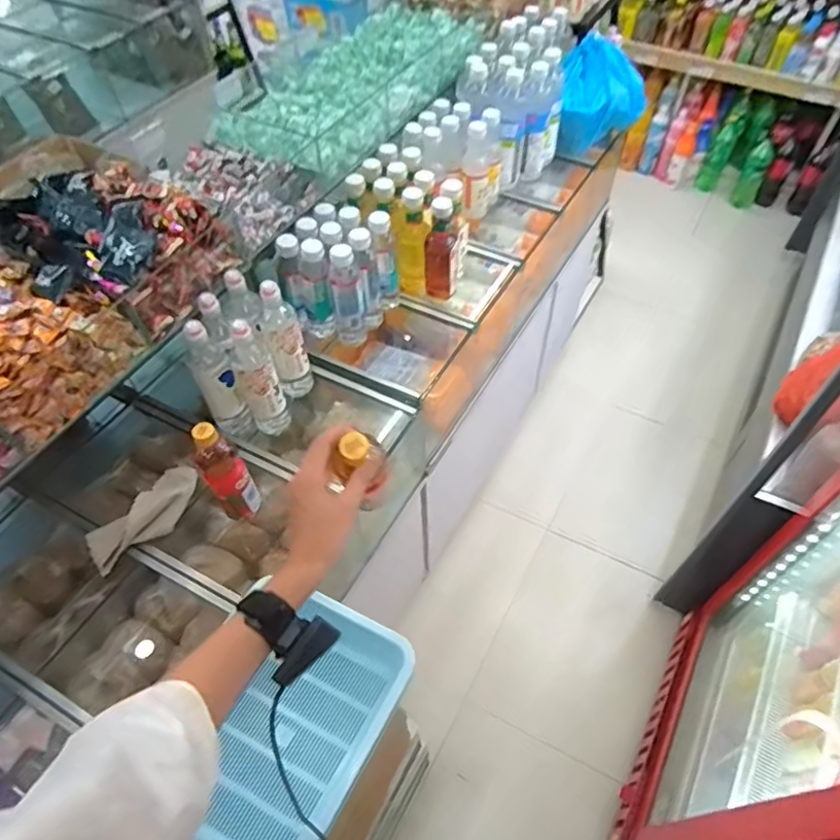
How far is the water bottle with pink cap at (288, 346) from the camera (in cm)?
101.3
